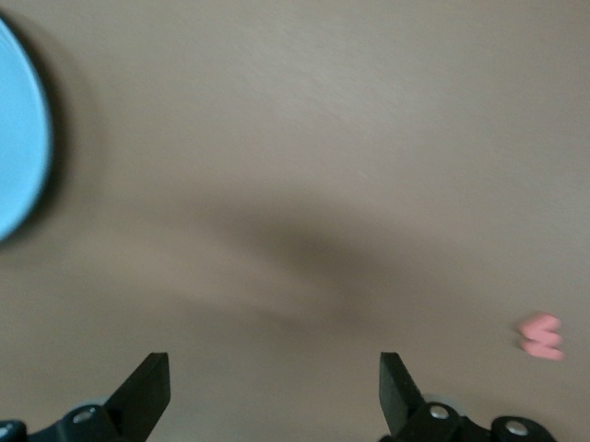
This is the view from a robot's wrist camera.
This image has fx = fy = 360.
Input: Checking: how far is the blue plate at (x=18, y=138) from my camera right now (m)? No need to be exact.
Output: Maybe 0.26 metres.
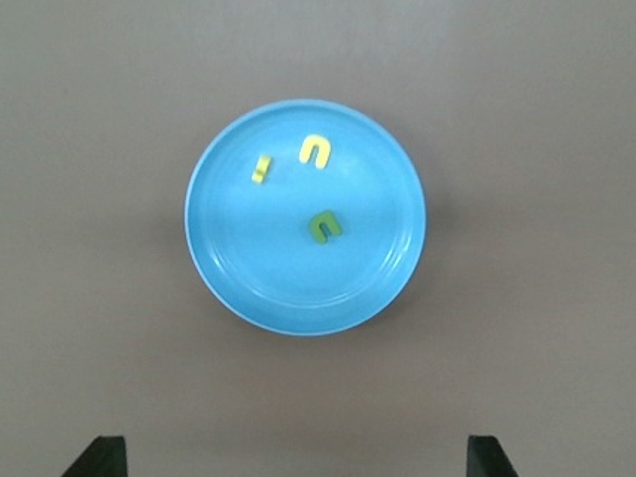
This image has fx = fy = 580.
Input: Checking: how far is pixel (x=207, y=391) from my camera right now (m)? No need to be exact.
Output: Maybe 0.54 metres.
